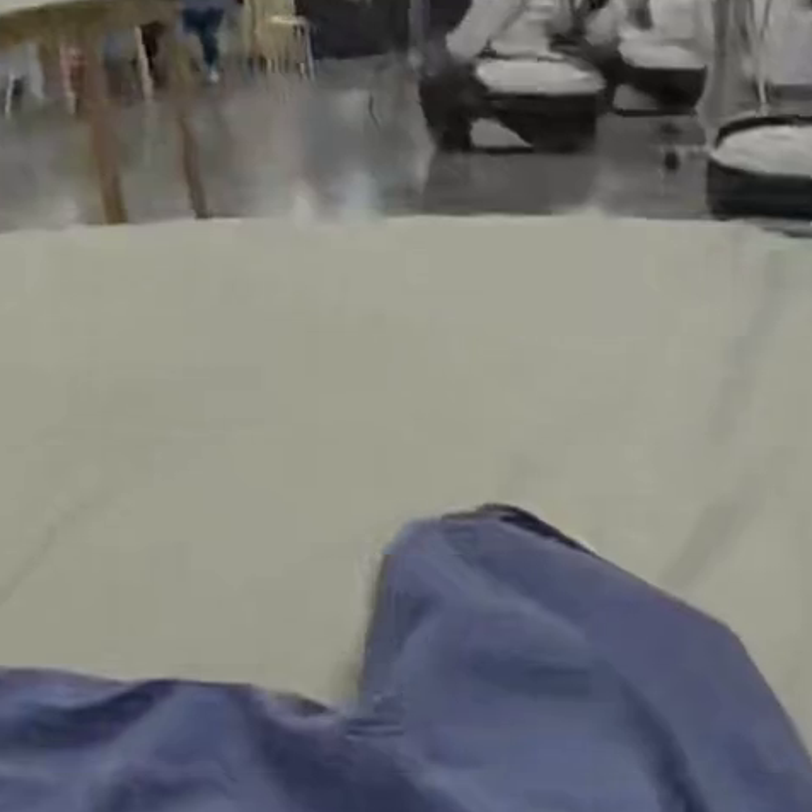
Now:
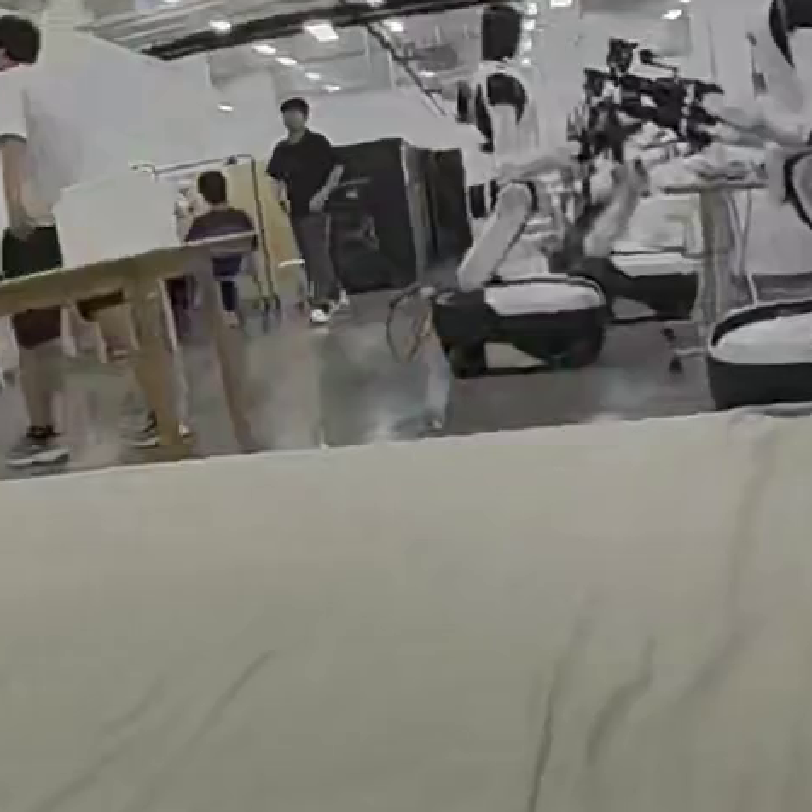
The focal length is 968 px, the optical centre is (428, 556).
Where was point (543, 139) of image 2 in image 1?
out of view
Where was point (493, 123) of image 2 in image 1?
out of view
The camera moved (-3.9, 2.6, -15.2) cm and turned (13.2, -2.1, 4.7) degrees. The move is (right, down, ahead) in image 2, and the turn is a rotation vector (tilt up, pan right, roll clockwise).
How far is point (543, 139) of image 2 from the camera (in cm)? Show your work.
Same point in image 1: out of view, so can't triangulate
Depth ≈ 372.6 cm
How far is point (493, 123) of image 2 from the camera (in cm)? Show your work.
Same point in image 1: out of view, so can't triangulate
Depth ≈ 368.2 cm
